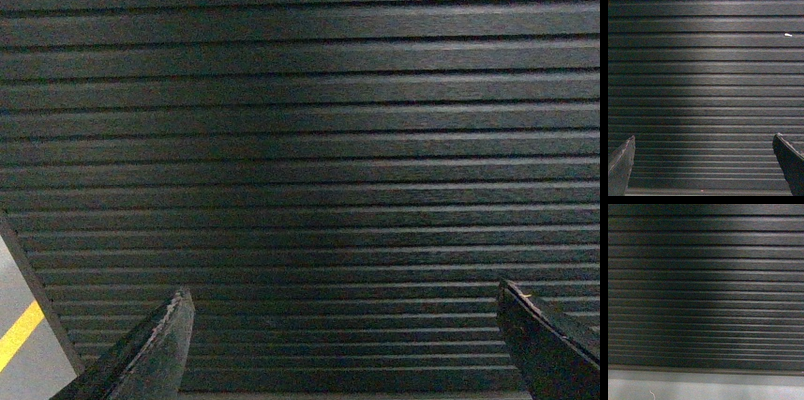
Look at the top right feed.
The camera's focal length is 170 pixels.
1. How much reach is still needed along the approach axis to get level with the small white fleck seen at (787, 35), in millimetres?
approximately 210 millimetres
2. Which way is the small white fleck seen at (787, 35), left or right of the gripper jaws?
right
